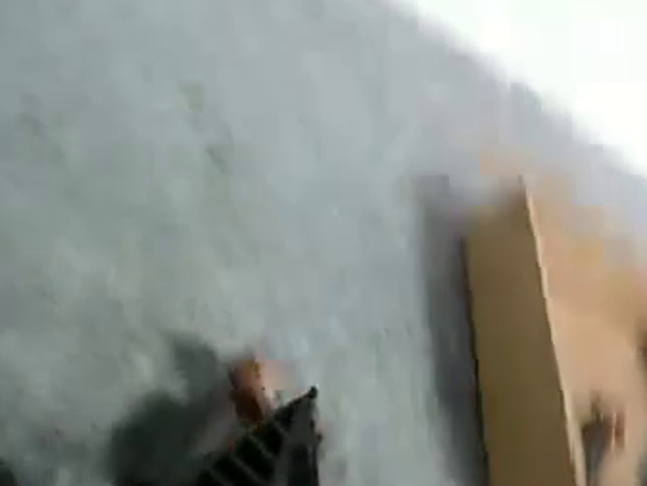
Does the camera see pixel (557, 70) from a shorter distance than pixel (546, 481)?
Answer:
No.
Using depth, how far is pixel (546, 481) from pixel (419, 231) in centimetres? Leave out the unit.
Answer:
12.2
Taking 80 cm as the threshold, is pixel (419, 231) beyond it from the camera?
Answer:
No.
